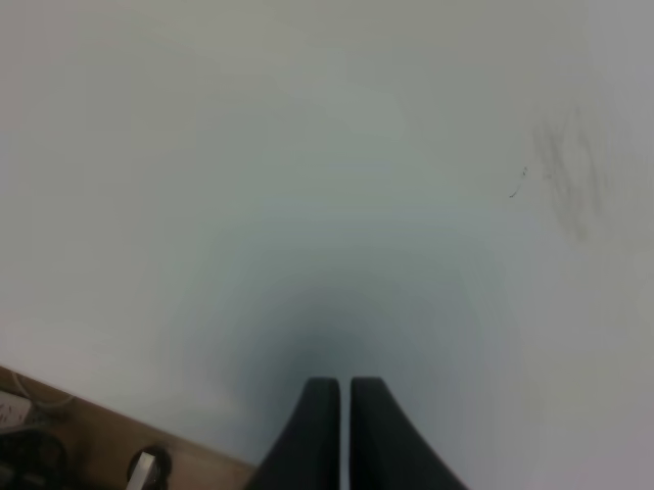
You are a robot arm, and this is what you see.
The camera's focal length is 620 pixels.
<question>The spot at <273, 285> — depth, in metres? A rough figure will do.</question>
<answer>approximately 0.28 m</answer>
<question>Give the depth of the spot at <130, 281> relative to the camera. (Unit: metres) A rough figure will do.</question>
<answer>approximately 0.28 m</answer>
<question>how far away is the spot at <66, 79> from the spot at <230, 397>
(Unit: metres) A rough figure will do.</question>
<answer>approximately 0.17 m</answer>
